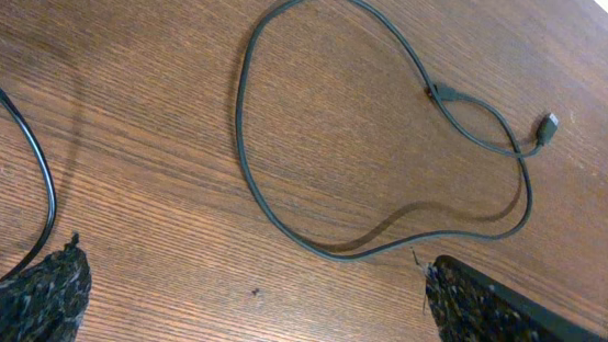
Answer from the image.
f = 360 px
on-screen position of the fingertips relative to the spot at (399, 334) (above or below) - above
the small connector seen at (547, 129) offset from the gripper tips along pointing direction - 26.3 centimeters
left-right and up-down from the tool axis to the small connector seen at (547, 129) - 28.9 centimeters right, 7.3 centimeters down
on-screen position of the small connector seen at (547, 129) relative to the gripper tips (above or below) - above
